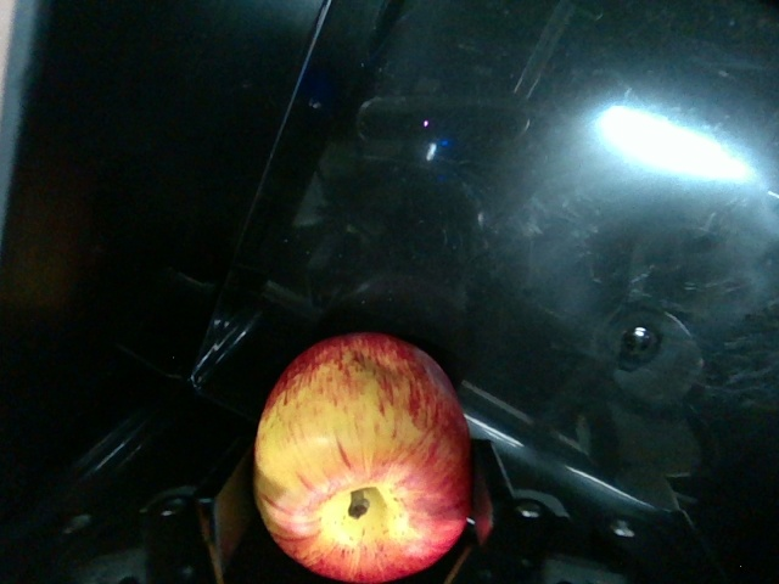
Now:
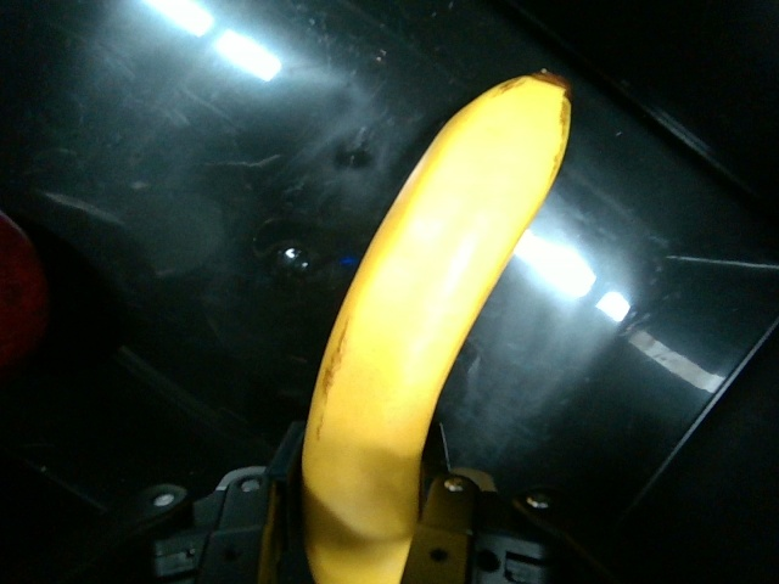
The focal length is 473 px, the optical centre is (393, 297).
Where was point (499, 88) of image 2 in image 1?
out of view
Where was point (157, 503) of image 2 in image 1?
on the gripper
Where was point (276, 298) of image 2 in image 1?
[620, 369]
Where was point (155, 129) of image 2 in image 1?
[510, 239]
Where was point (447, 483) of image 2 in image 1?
on the gripper
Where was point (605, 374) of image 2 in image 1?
out of view
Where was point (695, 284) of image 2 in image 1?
out of view
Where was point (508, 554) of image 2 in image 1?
on the gripper
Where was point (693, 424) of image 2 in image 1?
out of view
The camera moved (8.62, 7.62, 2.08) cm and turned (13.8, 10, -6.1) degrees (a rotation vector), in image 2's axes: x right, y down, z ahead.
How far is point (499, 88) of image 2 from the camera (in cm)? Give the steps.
In image 1: out of view, so can't triangulate
Depth ≈ 12.4 cm
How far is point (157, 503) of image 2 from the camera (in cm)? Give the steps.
In image 1: it moves with the camera, so can't triangulate
Depth ≈ 11.1 cm
